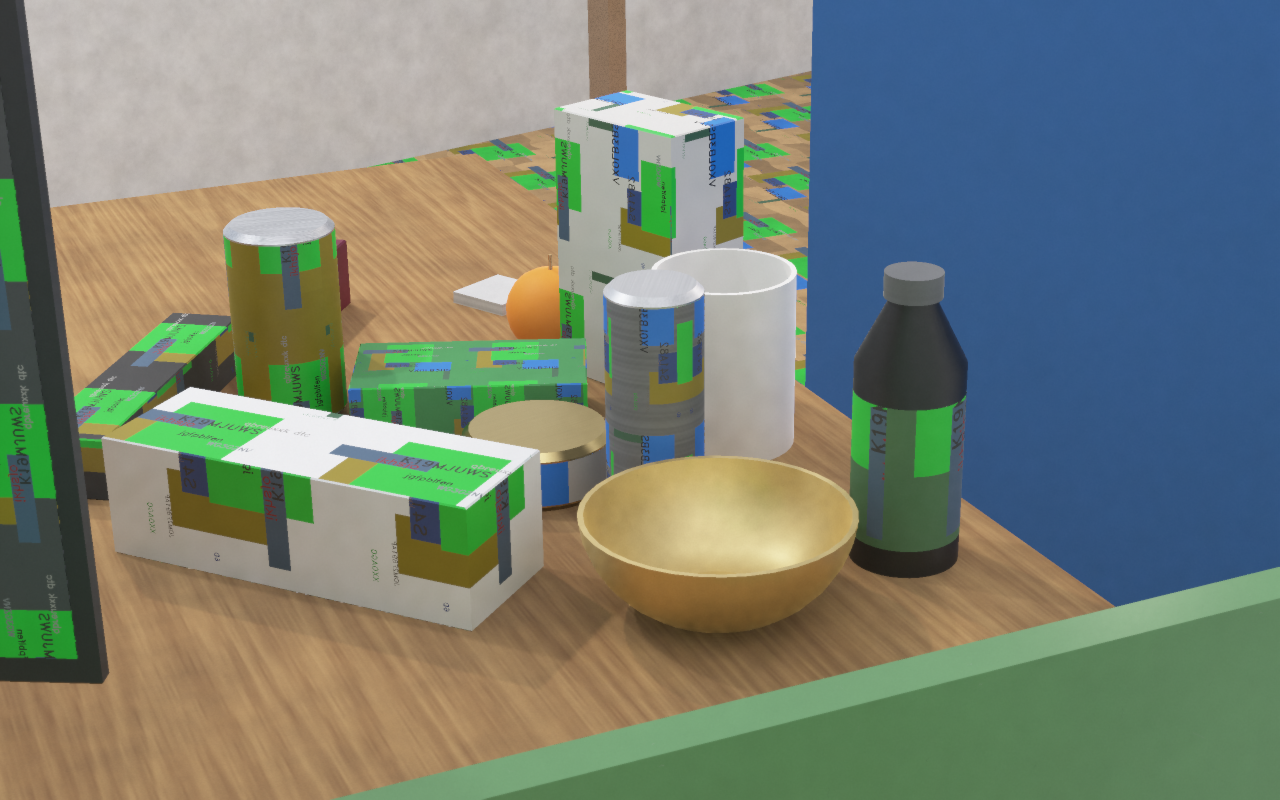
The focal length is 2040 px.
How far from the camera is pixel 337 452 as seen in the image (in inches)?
40.74

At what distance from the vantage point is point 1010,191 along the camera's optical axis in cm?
165.6

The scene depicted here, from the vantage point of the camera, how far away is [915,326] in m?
1.006

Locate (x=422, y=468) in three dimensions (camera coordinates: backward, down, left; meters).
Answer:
(-1.015, 0.034, 0.108)

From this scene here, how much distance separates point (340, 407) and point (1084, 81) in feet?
2.109

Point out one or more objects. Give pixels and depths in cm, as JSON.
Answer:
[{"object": "bowl", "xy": [717, 537], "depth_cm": 106.1}]

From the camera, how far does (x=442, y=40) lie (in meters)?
4.762

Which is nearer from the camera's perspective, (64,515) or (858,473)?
(64,515)

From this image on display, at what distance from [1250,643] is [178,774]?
450 millimetres

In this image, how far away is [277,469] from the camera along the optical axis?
1.016 m

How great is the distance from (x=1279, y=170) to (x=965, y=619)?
51.3cm

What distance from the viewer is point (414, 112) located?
4.769 meters

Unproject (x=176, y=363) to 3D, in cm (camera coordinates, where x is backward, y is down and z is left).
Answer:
(-123.6, -2.2, 28.1)

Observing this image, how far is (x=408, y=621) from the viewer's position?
1009 millimetres

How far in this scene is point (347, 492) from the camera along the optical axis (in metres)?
1.000

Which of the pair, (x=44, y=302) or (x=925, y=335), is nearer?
(x=44, y=302)

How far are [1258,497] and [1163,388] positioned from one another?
120mm

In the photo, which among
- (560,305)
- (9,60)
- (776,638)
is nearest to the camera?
(9,60)
